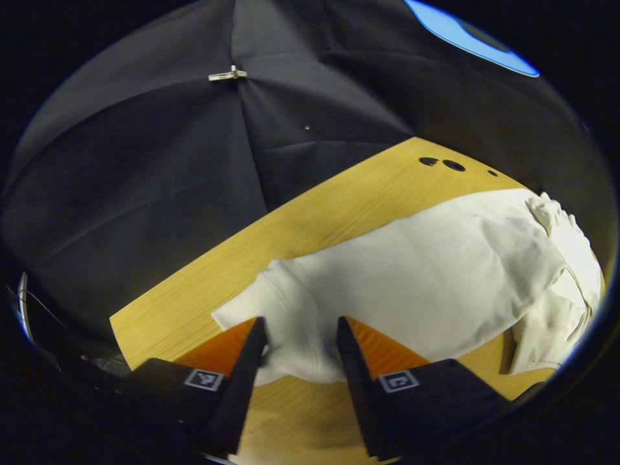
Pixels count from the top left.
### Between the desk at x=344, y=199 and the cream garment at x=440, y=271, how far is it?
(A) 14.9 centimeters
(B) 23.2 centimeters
A

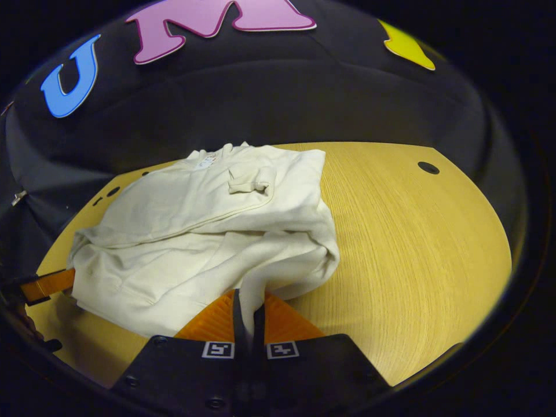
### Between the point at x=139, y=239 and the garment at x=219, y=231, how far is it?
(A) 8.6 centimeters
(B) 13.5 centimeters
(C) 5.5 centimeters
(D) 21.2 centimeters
B

